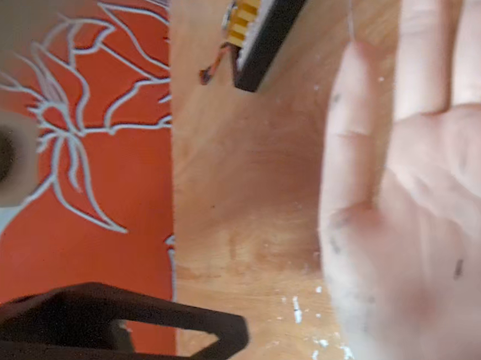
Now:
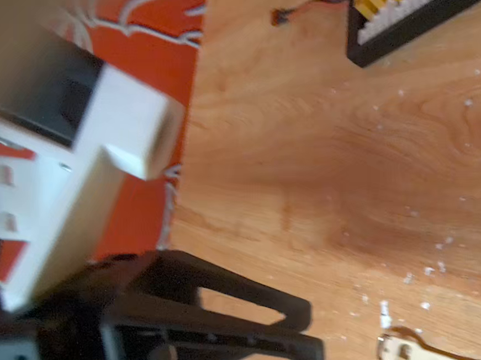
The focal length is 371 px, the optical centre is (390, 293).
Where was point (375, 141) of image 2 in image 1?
[270, 153]
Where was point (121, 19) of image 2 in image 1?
[105, 122]
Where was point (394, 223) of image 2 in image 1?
[290, 221]
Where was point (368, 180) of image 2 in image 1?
[271, 189]
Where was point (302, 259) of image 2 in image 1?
[244, 281]
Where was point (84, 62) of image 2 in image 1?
moved
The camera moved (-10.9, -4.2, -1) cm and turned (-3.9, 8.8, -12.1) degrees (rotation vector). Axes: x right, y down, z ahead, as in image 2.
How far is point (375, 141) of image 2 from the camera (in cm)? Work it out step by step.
Same point in image 1: (270, 153)
Lens distortion: small, but non-square pixels can throw off triangulation
Depth ≈ 30.1 cm
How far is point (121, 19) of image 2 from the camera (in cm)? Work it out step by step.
Same point in image 1: (105, 122)
Lens distortion: small, but non-square pixels can throw off triangulation
Depth ≈ 54.0 cm
